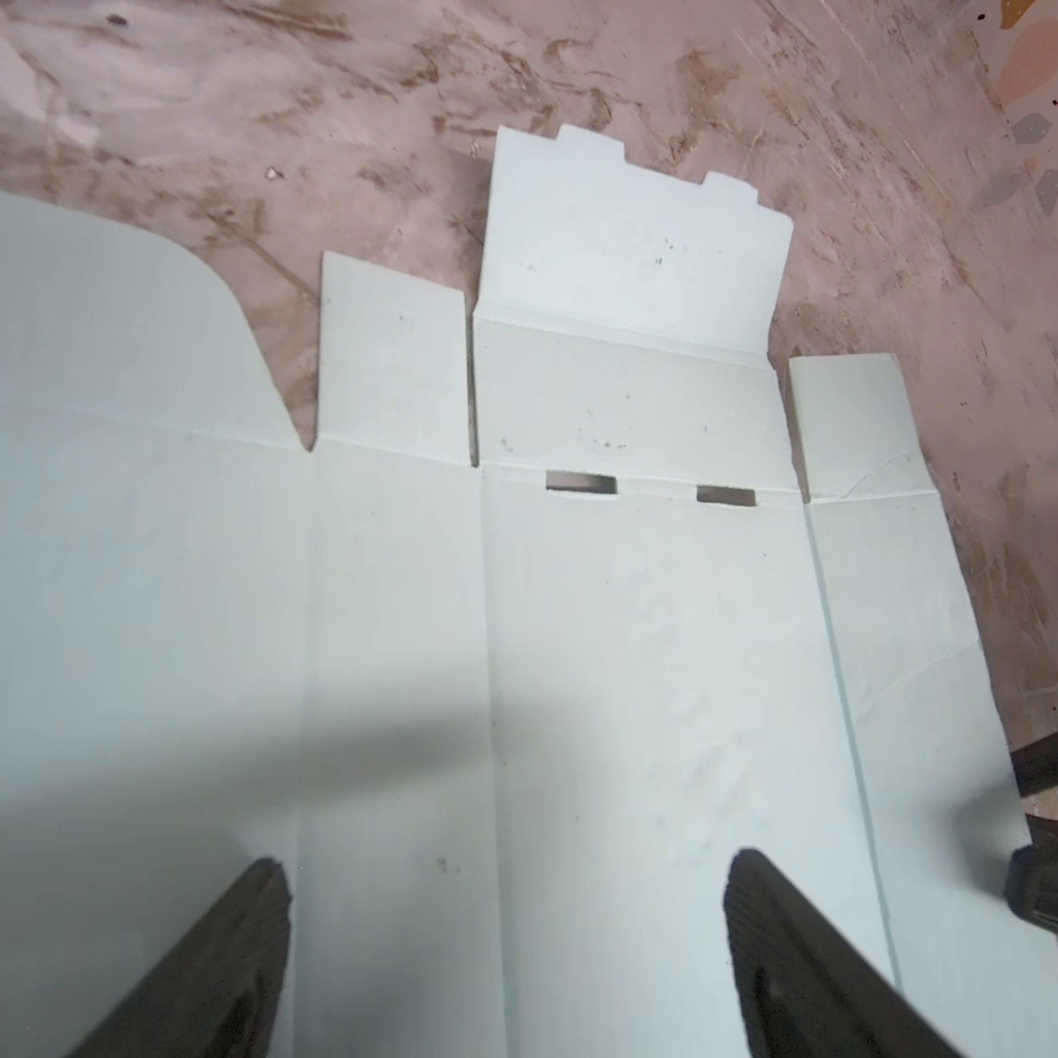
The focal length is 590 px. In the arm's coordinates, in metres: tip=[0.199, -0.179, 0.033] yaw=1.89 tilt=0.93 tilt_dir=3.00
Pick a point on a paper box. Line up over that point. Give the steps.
Paper box: pixel (584, 642)
Where the gripper would land: (431, 880)
Offset right in the picture ≈ 0.037 m
Offset up in the picture ≈ 0.046 m
Picture right, in the arm's axes = (cos(yaw), sin(yaw)) = (cos(1.89), sin(1.89)) = (-0.314, 0.949)
Picture up, in the arm's axes = (-sin(yaw), cos(yaw)) = (-0.949, -0.314)
Move = offset right × picture right + offset up × picture up = 0.037 × (-0.314, 0.949) + 0.046 × (-0.949, -0.314) = (-0.055, 0.021) m
Target = tip + move = (0.199, -0.179) + (-0.055, 0.021) = (0.144, -0.158) m
Distance to move = √((-0.055)² + 0.021²) = 0.059 m
Already lined up (within 0.02 m)? 0.059 ≥ 0.02, so no
